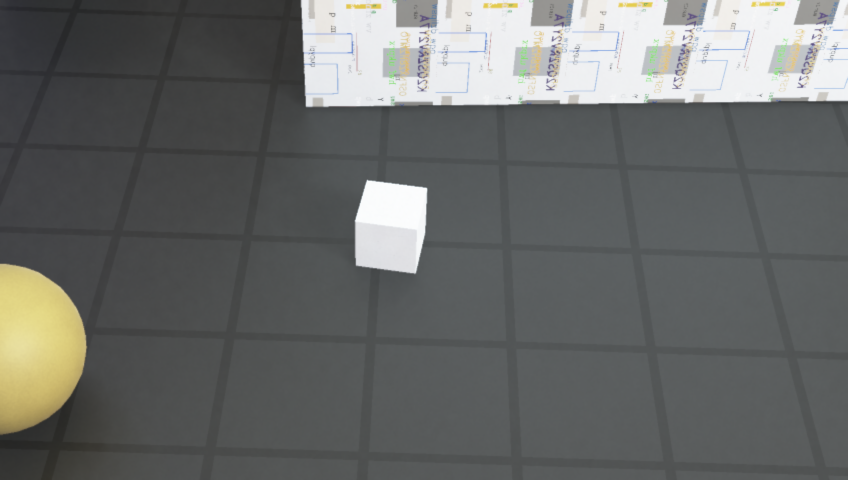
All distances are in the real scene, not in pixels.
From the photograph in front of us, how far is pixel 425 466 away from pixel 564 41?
0.213m

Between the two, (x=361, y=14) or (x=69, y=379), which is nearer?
(x=69, y=379)

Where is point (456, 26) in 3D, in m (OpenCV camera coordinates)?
(0.014, -0.092, 0.522)

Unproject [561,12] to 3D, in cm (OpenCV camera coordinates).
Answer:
(5.9, -9.8, 52.0)

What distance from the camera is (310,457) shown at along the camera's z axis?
41.0 cm

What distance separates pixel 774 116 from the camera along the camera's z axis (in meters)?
0.554

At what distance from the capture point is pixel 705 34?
0.533 meters

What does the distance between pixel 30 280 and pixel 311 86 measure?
18.4cm

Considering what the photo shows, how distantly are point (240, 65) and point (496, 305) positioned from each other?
0.189 meters

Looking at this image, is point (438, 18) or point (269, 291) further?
point (438, 18)

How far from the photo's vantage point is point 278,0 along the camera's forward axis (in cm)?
61.0

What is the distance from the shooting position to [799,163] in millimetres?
531

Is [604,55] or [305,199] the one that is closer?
[305,199]

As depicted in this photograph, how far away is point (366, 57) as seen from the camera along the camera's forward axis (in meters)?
0.531

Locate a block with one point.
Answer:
(390, 226)

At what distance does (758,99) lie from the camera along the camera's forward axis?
0.560 m

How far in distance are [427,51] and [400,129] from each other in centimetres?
3.7

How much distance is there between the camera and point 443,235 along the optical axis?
491 millimetres
